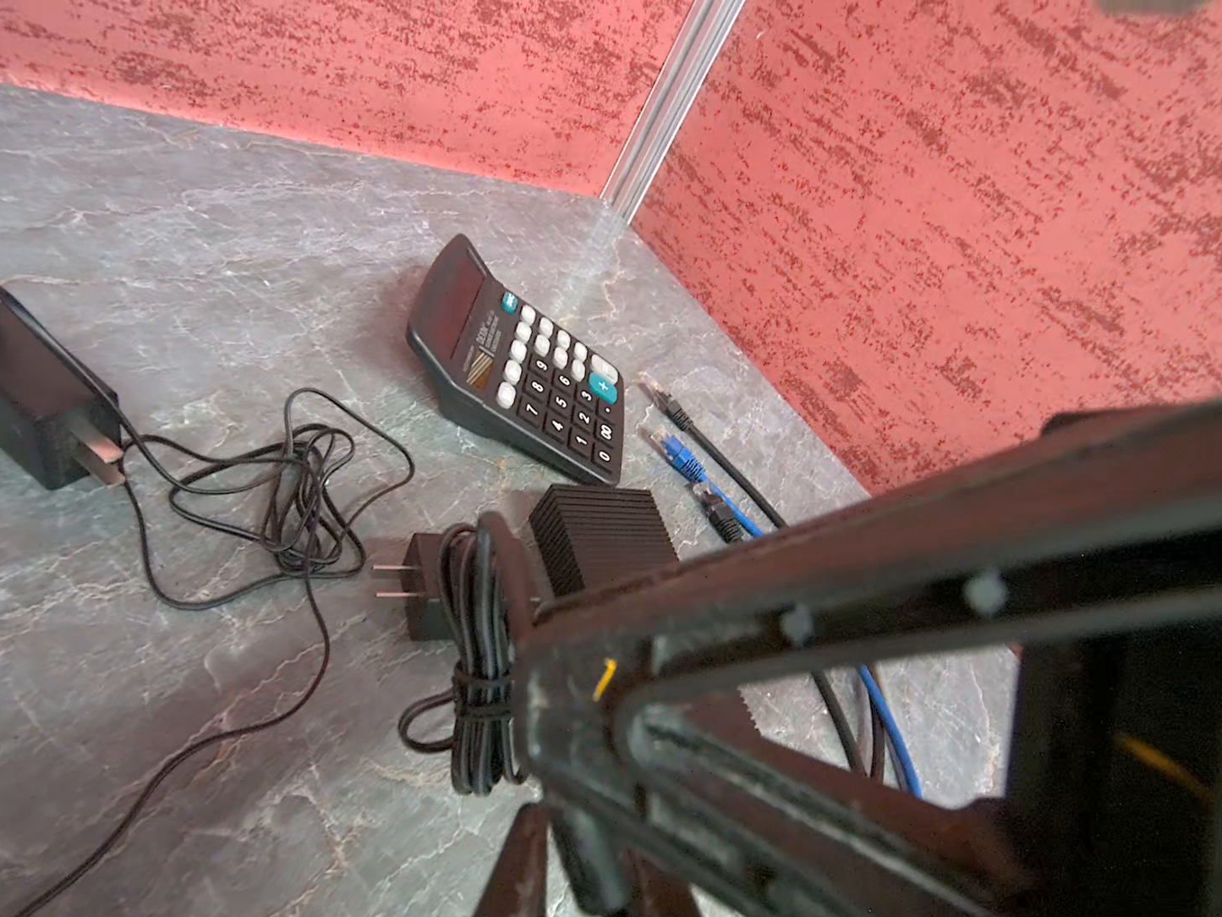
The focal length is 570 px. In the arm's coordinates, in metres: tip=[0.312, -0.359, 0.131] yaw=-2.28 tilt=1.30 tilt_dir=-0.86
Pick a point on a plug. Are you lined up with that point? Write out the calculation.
Plug: at (594, 869)
Going straight down, the gripper lands at: (580, 834)
Error right in the image ≈ -0.009 m, ignoring height (the point only appears right of the landing spot because of the viewpoint)
Error up in the image ≈ -0.011 m
Image right, in the arm's axes = (cos(yaw), sin(yaw)) = (cos(-2.28), sin(-2.28)) = (-0.651, -0.759)
Image up, in the arm's axes = (-sin(yaw), cos(yaw)) = (0.759, -0.651)
Move = error right × image right + error up × image up = -0.009 × (-0.651, -0.759) + (-0.011) × (0.759, -0.651) = (-0.002, 0.014) m
Goal = tip + move = (0.312, -0.359) + (-0.002, 0.014) = (0.310, -0.345) m
Distance to move = √((-0.002)² + 0.014²) = 0.014 m
Lined up (within 0.02 m)? 0.014 < 0.02, so yes
